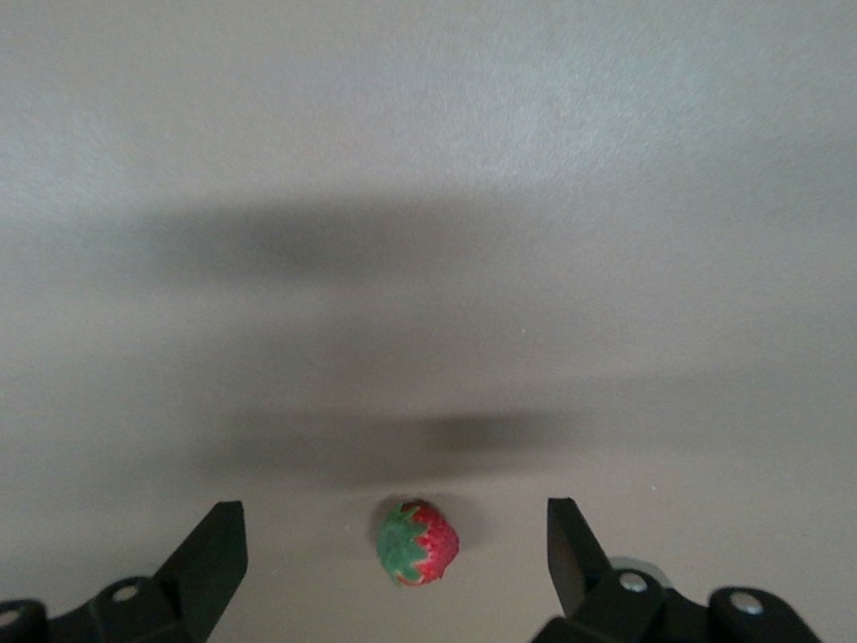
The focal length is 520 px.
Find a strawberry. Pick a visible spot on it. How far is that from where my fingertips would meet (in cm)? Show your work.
Where the fingertips would meet: at (397, 512), depth ≈ 16.4 cm
Strawberry: at (418, 543), depth ≈ 21.5 cm
Forward = object depth − fingertip depth = 21.5 − 16.4 = 5.1 cm
Right of the fingertips ≈ 0.5 cm
Down from the fingertips ≈ 3.2 cm
Straight-line distance = √(forward² + right² + down²) = √(5.1² + 0.5² + 3.2²) = 6.0 cm
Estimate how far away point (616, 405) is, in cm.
21.0
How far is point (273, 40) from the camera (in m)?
0.176
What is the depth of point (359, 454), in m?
0.220
